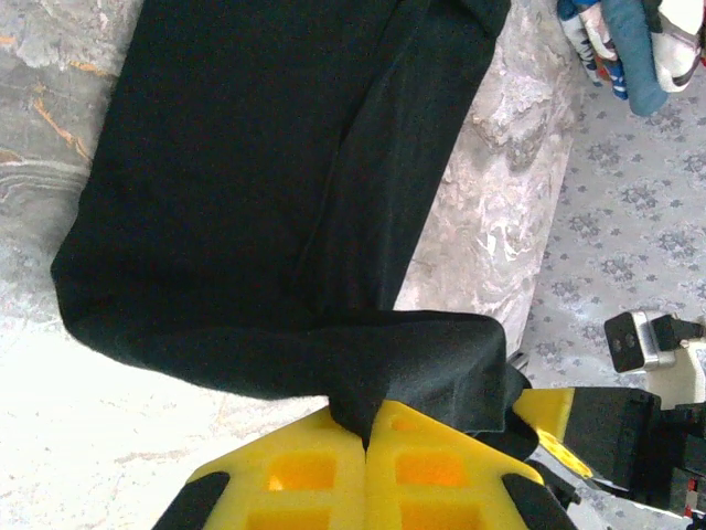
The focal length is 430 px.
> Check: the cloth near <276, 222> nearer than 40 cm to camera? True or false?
true
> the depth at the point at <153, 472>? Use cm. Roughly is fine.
22 cm
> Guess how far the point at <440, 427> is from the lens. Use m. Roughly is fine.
0.08 m
